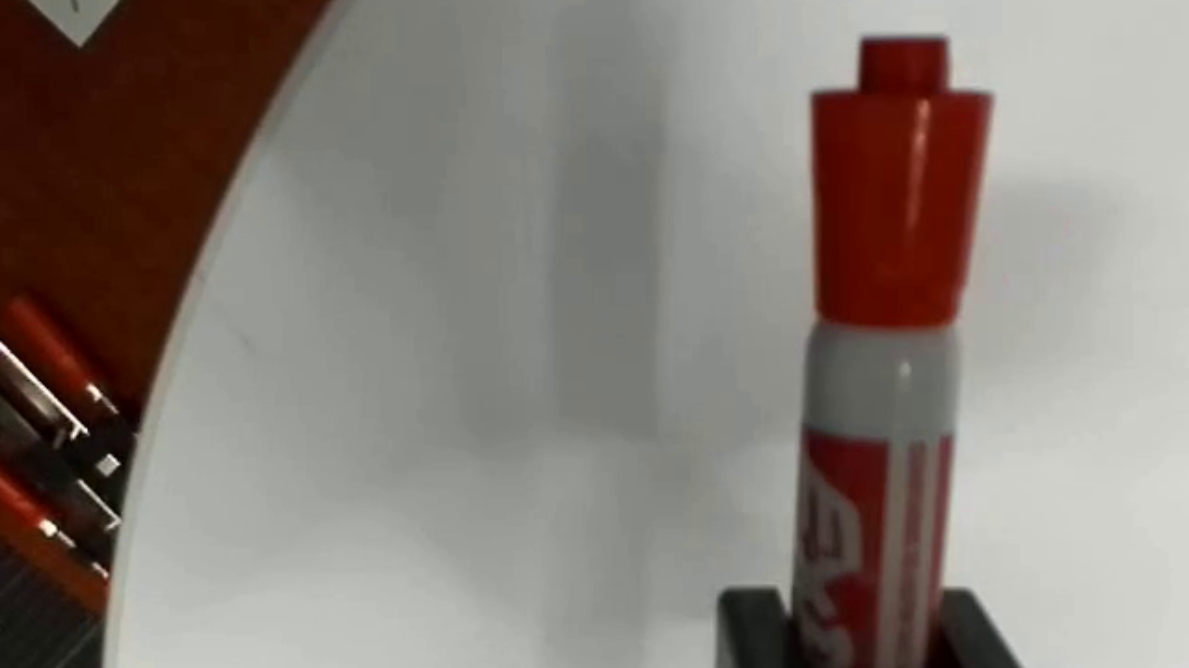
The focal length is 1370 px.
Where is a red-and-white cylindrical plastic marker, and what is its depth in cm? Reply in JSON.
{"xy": [895, 129], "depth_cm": 13.0}
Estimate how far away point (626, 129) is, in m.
0.226
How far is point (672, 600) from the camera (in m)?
0.262
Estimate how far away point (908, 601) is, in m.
0.151
